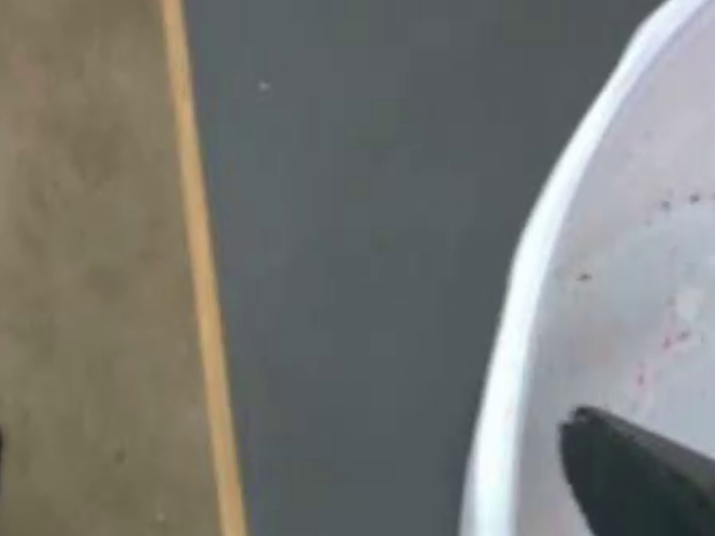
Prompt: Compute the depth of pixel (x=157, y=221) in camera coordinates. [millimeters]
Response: 1063 millimeters

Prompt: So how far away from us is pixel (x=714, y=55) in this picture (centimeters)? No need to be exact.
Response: 21 centimeters

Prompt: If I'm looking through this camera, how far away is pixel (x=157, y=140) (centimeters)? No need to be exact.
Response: 109 centimeters

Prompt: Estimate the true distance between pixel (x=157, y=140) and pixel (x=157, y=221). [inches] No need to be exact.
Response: 4 inches

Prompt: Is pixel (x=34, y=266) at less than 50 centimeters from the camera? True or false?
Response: False

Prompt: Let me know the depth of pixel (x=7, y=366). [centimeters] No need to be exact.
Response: 99 centimeters

